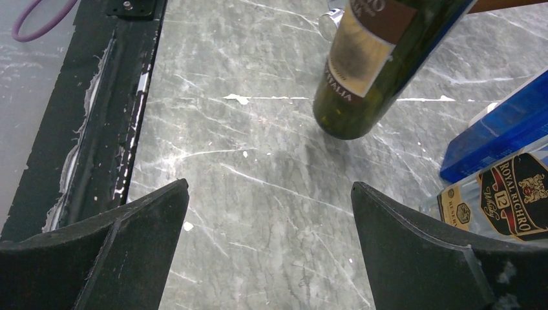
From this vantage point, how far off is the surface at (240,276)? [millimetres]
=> around 291 millimetres
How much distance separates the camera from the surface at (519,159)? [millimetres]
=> around 200 millimetres
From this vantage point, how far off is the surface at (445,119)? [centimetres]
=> around 38.6 centimetres
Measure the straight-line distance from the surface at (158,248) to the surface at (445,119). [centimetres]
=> around 39.9 centimetres
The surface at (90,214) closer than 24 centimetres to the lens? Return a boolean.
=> false
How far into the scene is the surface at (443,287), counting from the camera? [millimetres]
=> around 65 millimetres
